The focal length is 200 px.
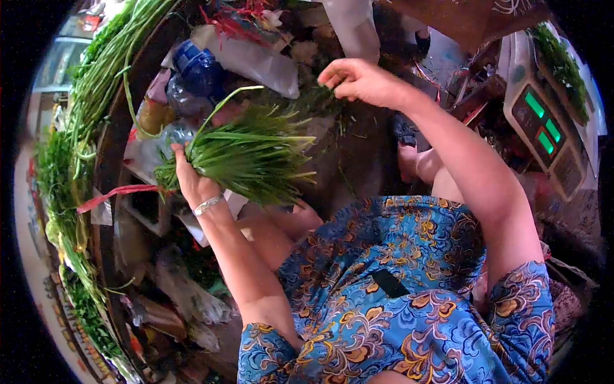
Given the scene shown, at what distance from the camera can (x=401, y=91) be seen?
0.700 ft

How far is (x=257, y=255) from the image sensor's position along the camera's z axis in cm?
35.7

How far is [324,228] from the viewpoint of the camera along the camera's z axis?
46.8 cm

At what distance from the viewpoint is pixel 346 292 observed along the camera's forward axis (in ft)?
1.145

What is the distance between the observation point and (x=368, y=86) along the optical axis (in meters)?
0.236

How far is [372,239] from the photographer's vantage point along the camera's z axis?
1.520ft

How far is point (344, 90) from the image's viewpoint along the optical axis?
10.28 inches
